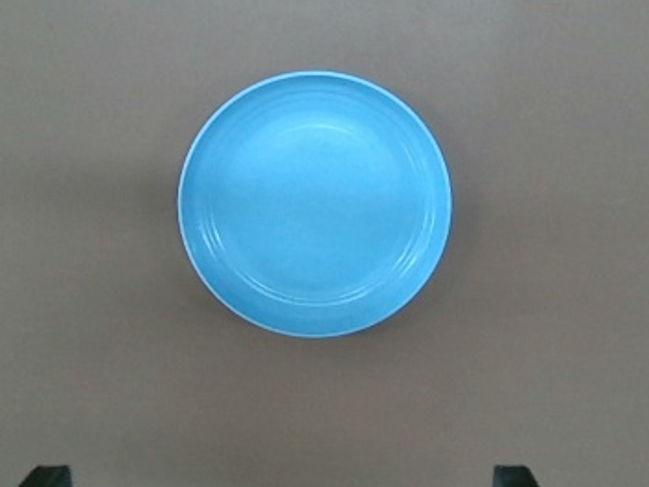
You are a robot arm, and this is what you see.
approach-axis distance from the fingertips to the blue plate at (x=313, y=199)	37 cm
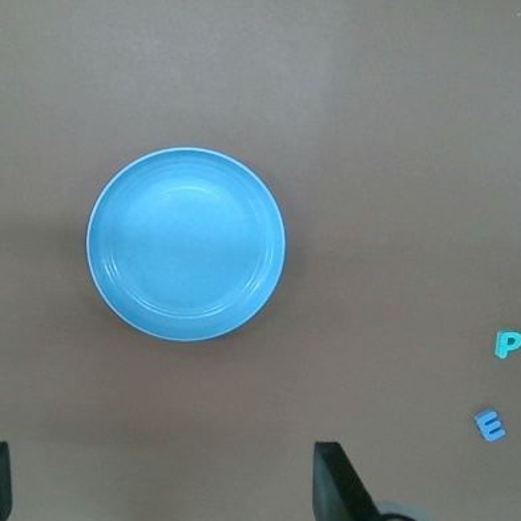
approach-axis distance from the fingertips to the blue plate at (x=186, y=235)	37 cm
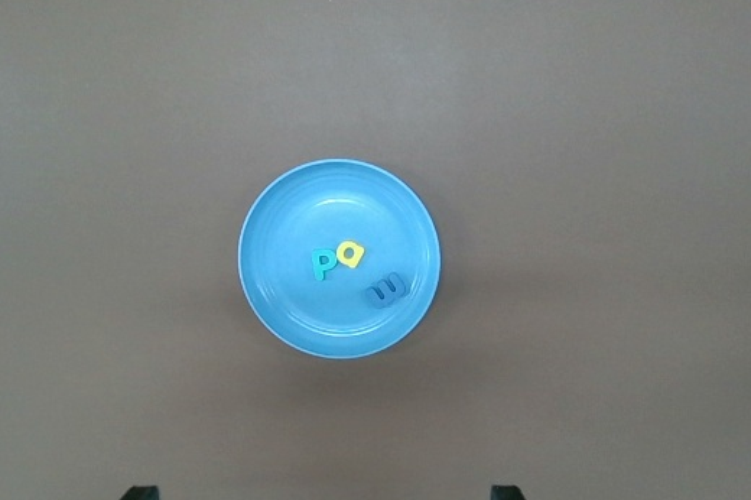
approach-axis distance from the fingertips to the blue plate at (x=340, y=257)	40 cm
